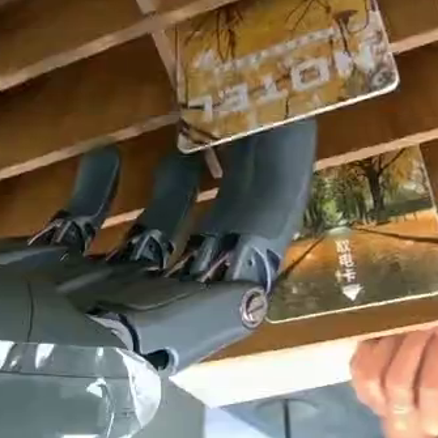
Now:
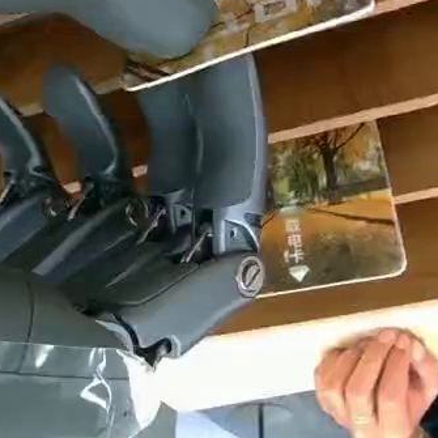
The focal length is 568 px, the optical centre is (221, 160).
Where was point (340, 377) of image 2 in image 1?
[378, 366]
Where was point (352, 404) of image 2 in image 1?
[392, 394]
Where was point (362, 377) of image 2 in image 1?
[402, 366]
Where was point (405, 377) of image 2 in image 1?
out of view
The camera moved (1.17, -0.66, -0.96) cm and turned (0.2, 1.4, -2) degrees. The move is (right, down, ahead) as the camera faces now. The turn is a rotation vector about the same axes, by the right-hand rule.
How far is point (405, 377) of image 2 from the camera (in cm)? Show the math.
Match in image 1: out of view, so can't triangulate
Depth ~ 50.5 cm
